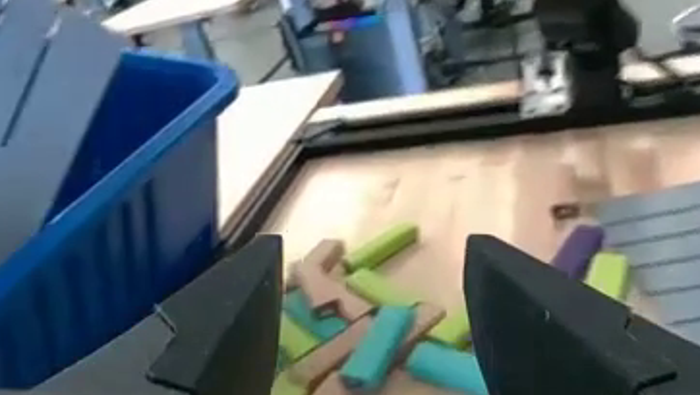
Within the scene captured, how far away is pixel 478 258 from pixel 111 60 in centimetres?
32.3

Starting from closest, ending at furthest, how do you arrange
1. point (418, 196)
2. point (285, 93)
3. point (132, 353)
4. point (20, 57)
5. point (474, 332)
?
1. point (132, 353)
2. point (474, 332)
3. point (20, 57)
4. point (418, 196)
5. point (285, 93)

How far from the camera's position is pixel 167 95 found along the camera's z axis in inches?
23.35

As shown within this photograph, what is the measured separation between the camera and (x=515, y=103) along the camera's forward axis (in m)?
0.770

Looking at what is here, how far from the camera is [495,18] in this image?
312.1 cm

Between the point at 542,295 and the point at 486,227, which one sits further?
the point at 486,227

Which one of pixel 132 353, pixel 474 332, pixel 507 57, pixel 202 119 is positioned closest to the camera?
pixel 132 353

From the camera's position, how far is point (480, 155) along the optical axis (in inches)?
28.00

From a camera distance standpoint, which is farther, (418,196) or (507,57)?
(507,57)

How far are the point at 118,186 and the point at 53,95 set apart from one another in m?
0.075

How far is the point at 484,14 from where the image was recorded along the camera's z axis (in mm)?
3136

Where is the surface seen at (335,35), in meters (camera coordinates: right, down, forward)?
(-0.064, -0.684, 2.611)

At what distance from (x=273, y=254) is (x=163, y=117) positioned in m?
0.546

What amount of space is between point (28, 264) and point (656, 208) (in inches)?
19.04

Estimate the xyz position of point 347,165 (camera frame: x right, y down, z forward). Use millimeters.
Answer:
(-5, -40, 778)

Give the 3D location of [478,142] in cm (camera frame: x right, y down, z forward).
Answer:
(15.0, -6.6, 74.2)

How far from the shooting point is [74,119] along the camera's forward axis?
0.370 metres

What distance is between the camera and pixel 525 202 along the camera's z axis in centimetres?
60.4

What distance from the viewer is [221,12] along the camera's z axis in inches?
80.09

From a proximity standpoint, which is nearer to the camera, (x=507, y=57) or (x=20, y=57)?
(x=20, y=57)

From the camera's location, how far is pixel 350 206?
0.684m

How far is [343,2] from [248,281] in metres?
2.833

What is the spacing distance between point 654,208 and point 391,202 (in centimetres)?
24.7
